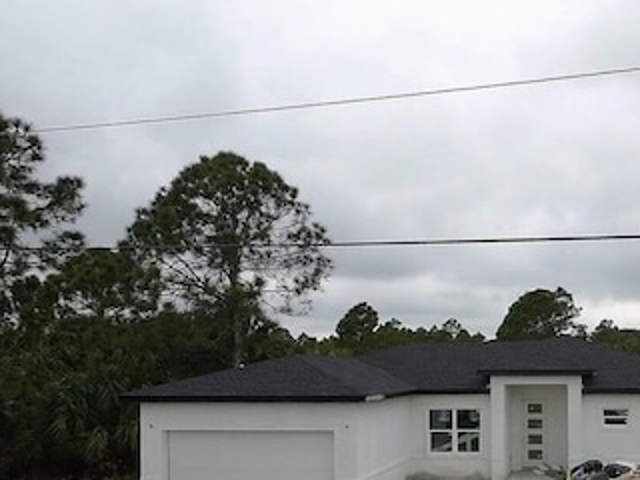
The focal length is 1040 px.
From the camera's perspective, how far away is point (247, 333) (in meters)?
39.9

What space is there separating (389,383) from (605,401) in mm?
5347

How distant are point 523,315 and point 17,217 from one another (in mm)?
56383

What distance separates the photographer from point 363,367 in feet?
88.4

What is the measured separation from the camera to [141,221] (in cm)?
3966

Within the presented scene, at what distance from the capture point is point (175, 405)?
74.5ft

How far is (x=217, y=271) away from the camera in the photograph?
39980 mm

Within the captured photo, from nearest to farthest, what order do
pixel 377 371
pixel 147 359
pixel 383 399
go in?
pixel 383 399 → pixel 377 371 → pixel 147 359

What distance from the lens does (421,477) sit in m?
25.9

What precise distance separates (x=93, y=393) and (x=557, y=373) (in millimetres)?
12882

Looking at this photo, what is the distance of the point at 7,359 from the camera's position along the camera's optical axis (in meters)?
27.3

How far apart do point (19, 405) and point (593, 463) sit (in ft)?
51.7

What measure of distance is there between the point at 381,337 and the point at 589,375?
3321cm

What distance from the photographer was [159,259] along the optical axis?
1560 inches

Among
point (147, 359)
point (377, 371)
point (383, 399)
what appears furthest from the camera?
point (147, 359)

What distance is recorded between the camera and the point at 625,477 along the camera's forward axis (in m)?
20.4

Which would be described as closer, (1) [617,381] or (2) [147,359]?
(1) [617,381]

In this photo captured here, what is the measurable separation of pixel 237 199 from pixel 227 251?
1980mm

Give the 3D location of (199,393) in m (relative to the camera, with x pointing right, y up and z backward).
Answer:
(-2.54, -3.25, -22.56)

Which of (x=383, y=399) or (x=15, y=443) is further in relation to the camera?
(x=15, y=443)

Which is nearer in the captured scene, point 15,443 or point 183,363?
point 15,443

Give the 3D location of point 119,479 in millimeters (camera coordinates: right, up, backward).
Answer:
(-5158, -6191, -27730)

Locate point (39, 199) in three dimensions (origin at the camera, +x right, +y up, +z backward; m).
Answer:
(-7.14, 1.05, -27.77)
